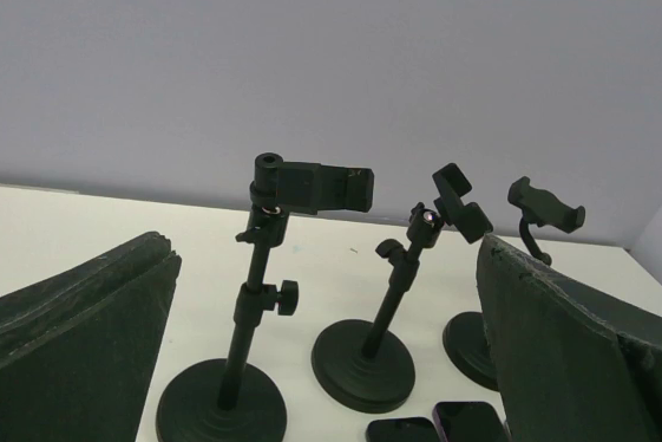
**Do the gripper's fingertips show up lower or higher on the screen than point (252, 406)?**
higher

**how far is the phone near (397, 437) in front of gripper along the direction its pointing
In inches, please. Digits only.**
1.4

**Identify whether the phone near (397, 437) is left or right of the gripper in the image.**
right

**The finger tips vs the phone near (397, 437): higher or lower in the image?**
higher

